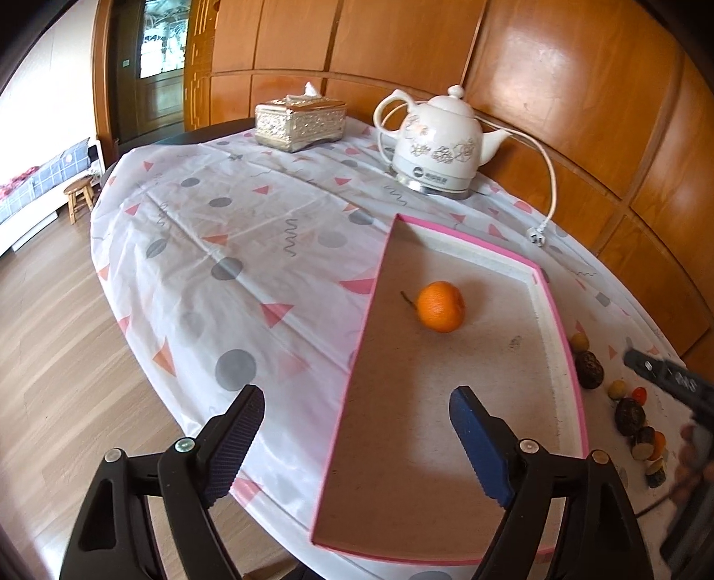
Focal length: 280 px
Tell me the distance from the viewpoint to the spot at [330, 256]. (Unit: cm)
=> 27.0
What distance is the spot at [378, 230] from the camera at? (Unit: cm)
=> 31.6
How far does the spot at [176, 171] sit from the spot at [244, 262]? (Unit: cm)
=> 31.5
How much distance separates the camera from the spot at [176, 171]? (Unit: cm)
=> 38.0
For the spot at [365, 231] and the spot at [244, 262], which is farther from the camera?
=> spot at [365, 231]
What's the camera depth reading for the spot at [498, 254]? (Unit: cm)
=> 29.1
